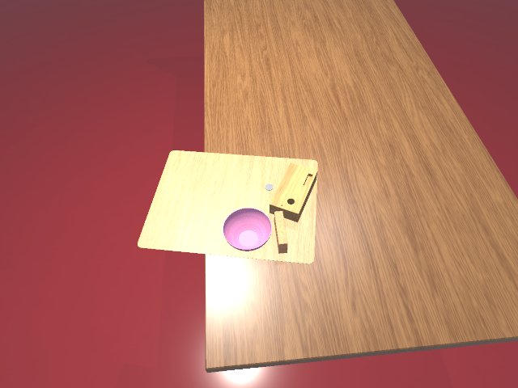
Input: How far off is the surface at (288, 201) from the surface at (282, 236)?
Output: roughly 10.6 cm
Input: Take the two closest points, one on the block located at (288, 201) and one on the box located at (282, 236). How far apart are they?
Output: roughly 1.0 cm
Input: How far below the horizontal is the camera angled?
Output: roughly 53 degrees
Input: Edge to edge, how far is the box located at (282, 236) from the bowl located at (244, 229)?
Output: roughly 1.1 cm
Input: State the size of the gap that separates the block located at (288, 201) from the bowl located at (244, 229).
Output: roughly 3.4 cm
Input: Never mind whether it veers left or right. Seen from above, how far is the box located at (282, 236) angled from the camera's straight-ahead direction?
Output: roughly 3 degrees
